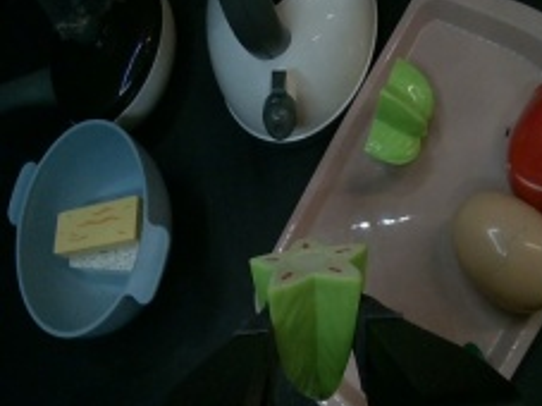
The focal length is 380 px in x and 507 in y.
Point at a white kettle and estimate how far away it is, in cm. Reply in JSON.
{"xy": [287, 20], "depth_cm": 23.1}
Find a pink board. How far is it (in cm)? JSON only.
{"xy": [478, 44], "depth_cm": 25.8}
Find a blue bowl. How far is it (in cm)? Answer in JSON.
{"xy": [29, 211], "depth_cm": 28.2}
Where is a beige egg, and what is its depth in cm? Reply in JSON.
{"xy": [514, 247], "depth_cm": 20.2}
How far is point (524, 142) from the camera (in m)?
0.205
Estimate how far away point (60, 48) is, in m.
0.311
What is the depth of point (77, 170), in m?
0.295
